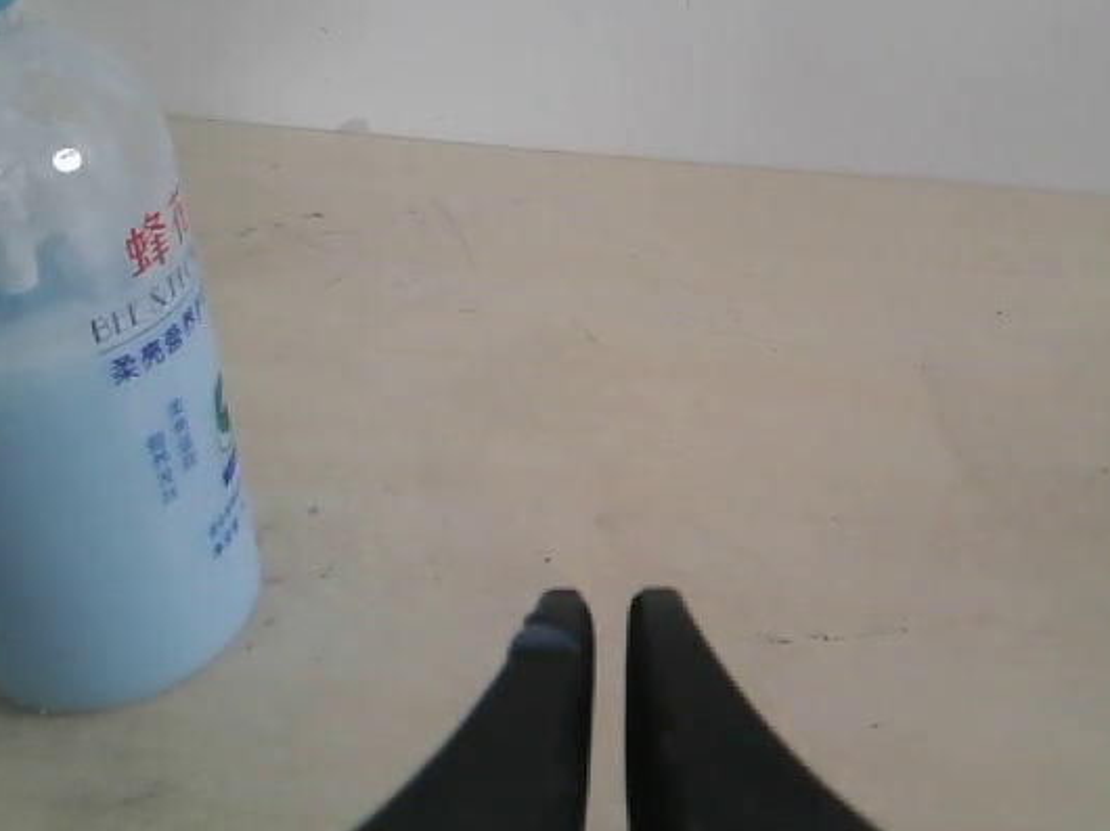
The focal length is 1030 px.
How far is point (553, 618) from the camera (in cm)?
10.8
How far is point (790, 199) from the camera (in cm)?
58.8
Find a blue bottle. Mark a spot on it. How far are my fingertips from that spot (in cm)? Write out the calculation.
Where the fingertips would meet: pixel (618, 661), depth ≈ 12.0 cm
Blue bottle: pixel (107, 553), depth ≈ 26.9 cm
Forward = object depth − fingertip depth = 26.9 − 12.0 = 14.9 cm
Right of the fingertips ≈ -13.3 cm
Down from the fingertips ≈ 1.1 cm
Distance = √(forward² + right² + down²) = √(14.9² + (-13.3)² + 1.1²) = 20.0 cm
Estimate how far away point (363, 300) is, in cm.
48.3
